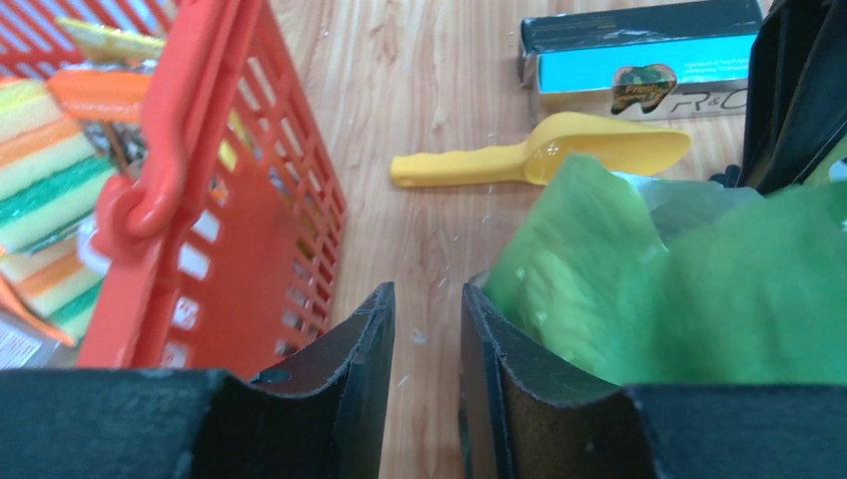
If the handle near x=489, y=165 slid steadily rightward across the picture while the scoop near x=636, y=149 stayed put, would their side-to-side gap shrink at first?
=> yes
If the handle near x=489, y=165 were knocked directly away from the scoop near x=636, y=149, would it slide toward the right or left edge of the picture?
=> left
